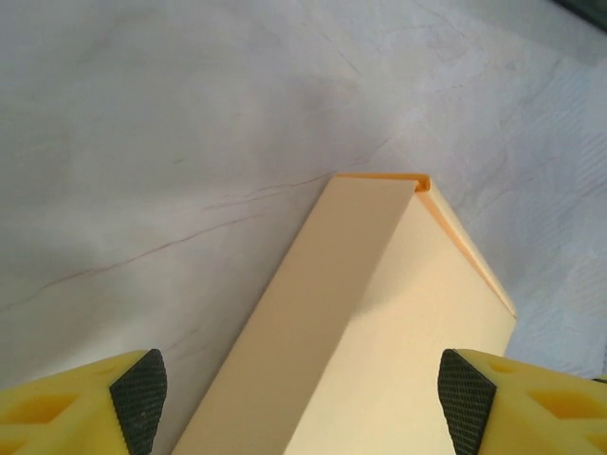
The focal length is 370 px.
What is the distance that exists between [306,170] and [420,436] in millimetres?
106

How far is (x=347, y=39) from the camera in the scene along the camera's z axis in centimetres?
14.0

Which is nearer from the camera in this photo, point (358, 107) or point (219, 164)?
point (219, 164)

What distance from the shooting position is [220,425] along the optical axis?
11.0cm

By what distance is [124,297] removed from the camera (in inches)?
4.12

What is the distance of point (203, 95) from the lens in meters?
0.110

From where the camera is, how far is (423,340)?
0.126 meters

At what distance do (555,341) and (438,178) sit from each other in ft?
0.870

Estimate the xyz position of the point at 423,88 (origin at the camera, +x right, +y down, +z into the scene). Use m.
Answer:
(0.058, -0.065, 0.172)

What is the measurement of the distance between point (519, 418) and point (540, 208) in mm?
263

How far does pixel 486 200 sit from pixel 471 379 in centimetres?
17.2

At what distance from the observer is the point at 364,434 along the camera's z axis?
0.114 m

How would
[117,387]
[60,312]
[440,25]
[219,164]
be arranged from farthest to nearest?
[440,25]
[219,164]
[60,312]
[117,387]

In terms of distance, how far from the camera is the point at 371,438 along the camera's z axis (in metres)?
0.116

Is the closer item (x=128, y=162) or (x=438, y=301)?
(x=128, y=162)

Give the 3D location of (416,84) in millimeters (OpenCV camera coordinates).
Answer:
(54, -65, 168)

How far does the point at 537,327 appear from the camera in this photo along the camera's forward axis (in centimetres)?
31.0

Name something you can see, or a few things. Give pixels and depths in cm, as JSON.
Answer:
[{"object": "box", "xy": [379, 332], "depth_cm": 11.0}]
